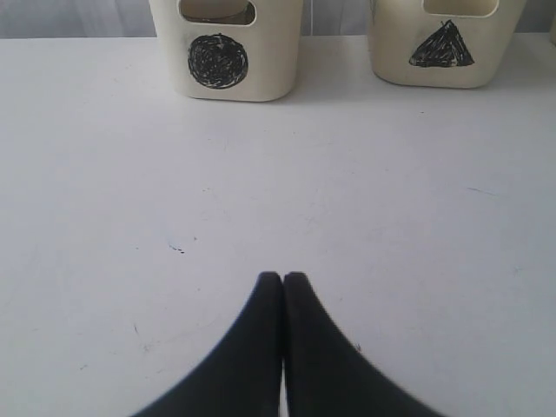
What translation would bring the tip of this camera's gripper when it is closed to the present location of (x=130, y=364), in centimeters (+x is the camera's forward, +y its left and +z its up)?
(13.9, 8.9, -7.3)

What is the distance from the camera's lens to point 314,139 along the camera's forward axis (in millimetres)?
450

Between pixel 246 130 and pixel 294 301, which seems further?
pixel 246 130

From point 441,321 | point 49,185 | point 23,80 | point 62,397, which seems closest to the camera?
point 62,397

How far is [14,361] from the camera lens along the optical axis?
0.259 metres

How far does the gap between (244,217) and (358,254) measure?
9.7 cm

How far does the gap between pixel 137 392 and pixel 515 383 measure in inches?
8.60

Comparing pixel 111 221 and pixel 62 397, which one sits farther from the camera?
pixel 111 221

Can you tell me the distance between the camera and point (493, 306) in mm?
293

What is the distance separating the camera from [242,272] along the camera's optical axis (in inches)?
12.24

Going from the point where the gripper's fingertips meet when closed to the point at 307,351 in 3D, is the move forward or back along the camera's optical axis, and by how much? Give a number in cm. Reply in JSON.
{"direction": "back", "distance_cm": 4.2}

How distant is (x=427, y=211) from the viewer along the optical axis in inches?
14.39

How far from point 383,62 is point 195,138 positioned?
25.9 cm

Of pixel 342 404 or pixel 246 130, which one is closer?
pixel 342 404

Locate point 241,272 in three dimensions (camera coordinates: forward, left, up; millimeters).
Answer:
(311, 25, -60)

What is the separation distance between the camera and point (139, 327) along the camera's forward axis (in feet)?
0.907

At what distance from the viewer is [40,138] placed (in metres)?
0.445

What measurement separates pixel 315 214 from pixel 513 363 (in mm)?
171

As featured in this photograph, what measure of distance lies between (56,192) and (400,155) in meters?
0.324

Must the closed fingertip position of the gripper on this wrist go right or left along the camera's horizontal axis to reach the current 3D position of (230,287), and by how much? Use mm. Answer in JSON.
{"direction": "left", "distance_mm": 34}

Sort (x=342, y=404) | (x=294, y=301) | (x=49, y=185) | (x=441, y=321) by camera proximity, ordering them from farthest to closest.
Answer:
1. (x=49, y=185)
2. (x=441, y=321)
3. (x=294, y=301)
4. (x=342, y=404)

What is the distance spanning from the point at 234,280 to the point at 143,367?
0.080m

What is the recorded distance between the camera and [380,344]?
26.9 centimetres

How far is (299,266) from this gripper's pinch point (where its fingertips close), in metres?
0.198

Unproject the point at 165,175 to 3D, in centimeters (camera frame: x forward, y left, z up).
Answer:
(39.9, 10.4, 1.2)

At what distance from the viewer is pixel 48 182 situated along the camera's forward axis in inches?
15.33

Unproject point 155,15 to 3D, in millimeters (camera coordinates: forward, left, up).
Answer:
(454, 128, 183)
